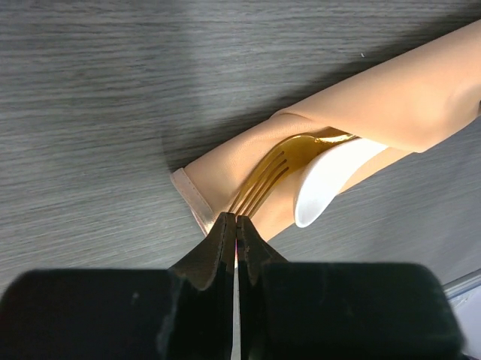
Query: I need to center on the fork. Shift left or right?
Result: right
Query: How far away along the pointing direction is the fork from the gripper fingertips?
Result: roughly 0.031 m
